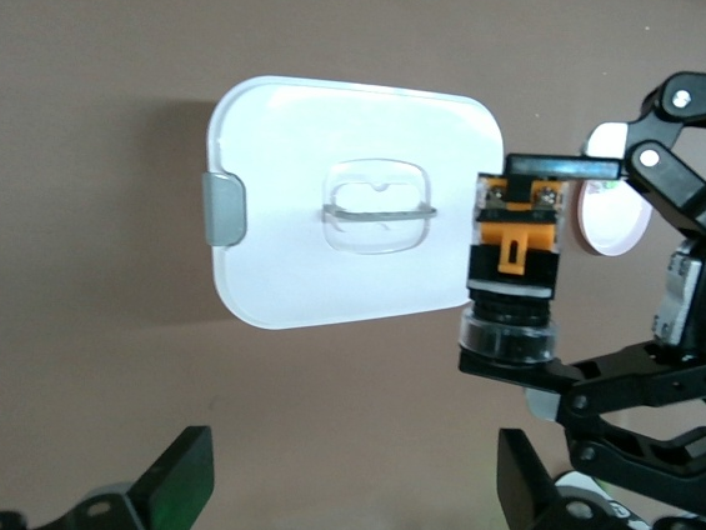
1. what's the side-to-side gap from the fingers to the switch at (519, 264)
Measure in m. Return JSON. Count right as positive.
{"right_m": 0.064}
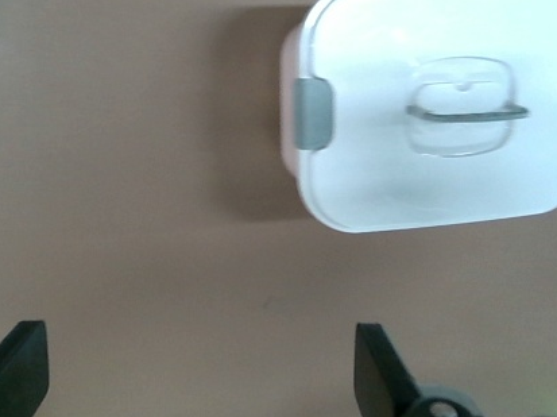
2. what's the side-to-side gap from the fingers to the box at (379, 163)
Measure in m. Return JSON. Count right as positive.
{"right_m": 0.150}
